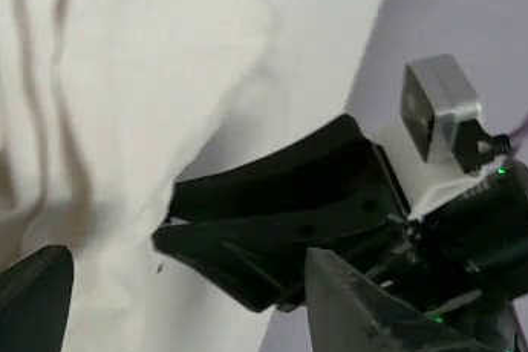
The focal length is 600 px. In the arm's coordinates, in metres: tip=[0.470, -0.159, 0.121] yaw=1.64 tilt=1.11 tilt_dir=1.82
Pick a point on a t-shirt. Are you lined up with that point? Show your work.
T-shirt: at (112, 20)
Spot straight below the gripper: (86, 223)
Offset right in the picture ~ 0.037 m
Offset up in the picture ~ 0.040 m
Picture right, in the arm's axes = (cos(yaw), sin(yaw)) = (cos(1.64), sin(1.64)) = (-0.069, 0.998)
Picture up, in the arm's axes = (-sin(yaw), cos(yaw)) = (-0.998, -0.069)
Move = offset right * picture right + offset up * picture up = 0.037 * (-0.069, 0.998) + 0.040 * (-0.998, -0.069) = (-0.042, 0.034) m
New position = tip + move = (0.470, -0.159) + (-0.042, 0.034) = (0.428, -0.125) m
Distance to move = sqrt((-0.042)**2 + 0.034**2) = 0.054 m
Lined up (within 0.02 m)? 0.054 >= 0.02, so no
